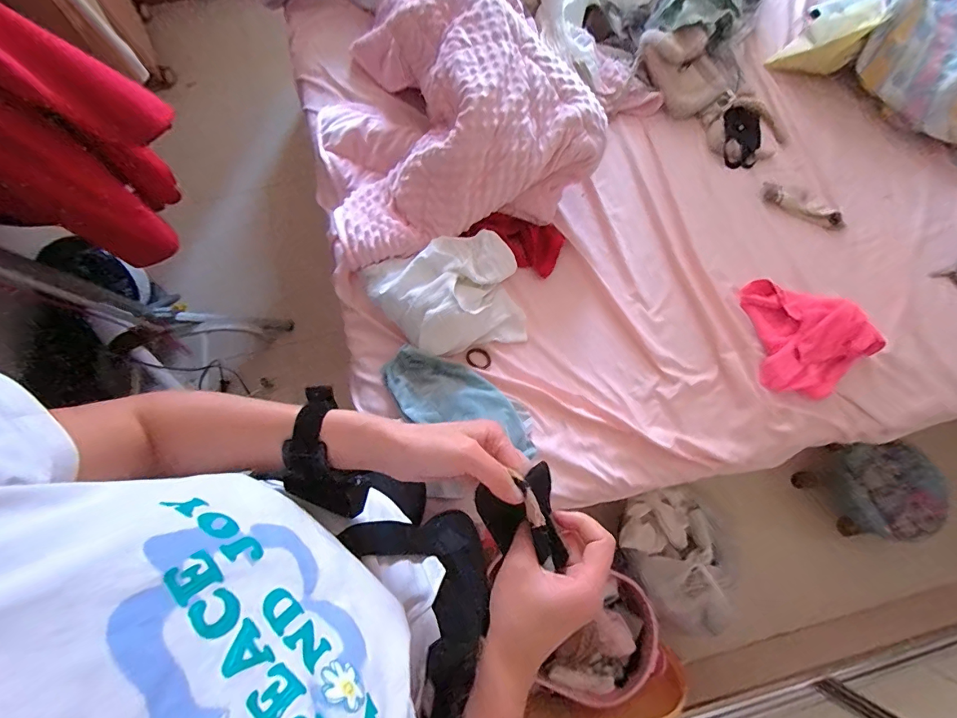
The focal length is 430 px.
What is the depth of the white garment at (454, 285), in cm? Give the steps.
Opposite edges: (366, 293), (517, 263)
Physical size: about 26.4 cm
Size in pixels = sqrt((517 - 366)^2 + (293 - 263)^2) = 154 px
Depth = focal length * physical size / size in pixels = 430 * 26.4 / 154 = 73.7 cm
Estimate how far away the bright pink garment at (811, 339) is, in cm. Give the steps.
Opposite edges: (759, 341), (886, 341)
Physical size: about 23.2 cm
Size in pixels = 886 - 759 = 127 px
Depth = focal length * physical size / size in pixels = 430 * 23.2 / 127 = 78.6 cm
